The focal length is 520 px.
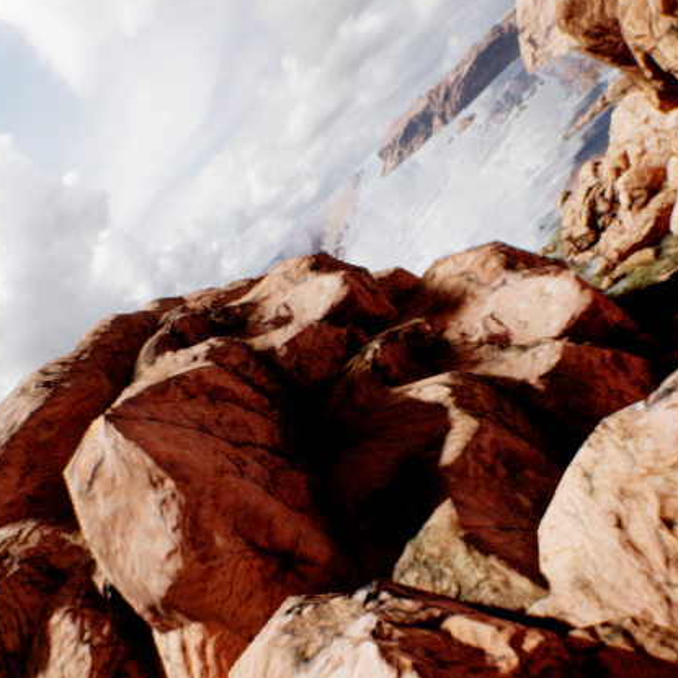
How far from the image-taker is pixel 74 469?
2384 cm

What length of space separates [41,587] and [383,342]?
23.6 m

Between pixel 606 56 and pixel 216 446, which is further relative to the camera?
pixel 606 56

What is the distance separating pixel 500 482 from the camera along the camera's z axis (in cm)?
2112

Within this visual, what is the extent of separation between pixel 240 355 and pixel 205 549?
16.4m

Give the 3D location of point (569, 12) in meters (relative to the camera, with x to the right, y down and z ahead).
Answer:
(16.37, -23.01, 41.14)

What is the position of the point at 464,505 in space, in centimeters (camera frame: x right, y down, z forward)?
(446, 601, 1822)

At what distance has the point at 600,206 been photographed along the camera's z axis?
6088 cm

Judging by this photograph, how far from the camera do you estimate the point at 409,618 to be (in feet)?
38.9

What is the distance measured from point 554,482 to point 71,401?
2913 centimetres

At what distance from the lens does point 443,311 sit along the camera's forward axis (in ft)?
124

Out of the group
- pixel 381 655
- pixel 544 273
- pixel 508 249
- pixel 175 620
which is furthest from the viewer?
pixel 508 249

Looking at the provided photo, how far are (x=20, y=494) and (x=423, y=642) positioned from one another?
28.9 metres

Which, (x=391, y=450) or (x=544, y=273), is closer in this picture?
(x=391, y=450)

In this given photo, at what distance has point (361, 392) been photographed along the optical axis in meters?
30.6

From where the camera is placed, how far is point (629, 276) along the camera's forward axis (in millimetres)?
49533

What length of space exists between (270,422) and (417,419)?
9.32 m

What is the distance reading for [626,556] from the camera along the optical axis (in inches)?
487

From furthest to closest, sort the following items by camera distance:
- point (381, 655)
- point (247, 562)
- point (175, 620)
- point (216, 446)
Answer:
point (216, 446), point (175, 620), point (247, 562), point (381, 655)

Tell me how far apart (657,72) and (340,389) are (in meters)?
24.3

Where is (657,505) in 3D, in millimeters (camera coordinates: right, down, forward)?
(7625, 4057, 12449)

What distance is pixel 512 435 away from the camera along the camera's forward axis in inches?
970

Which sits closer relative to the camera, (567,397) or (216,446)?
(216,446)
